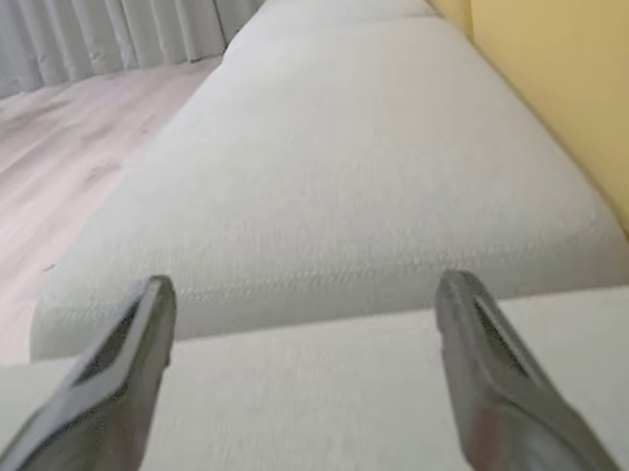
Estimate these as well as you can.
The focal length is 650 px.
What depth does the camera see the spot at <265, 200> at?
24.9 inches.
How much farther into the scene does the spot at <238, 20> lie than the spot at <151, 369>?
135.5 inches.
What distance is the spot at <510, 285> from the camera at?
20.6 inches.
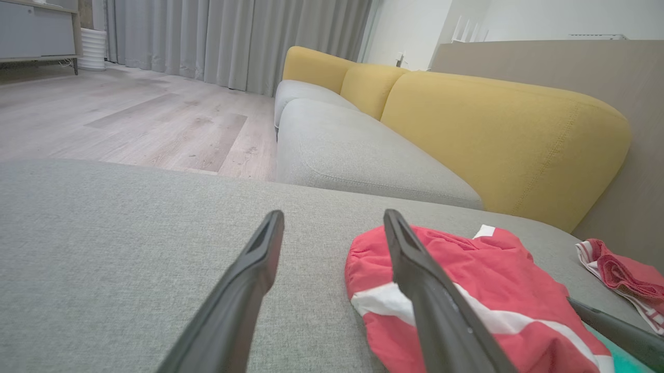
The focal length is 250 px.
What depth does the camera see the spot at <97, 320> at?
5.9 inches.
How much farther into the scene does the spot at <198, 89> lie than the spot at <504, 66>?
59.2 inches.
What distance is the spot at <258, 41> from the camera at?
120.5 inches.
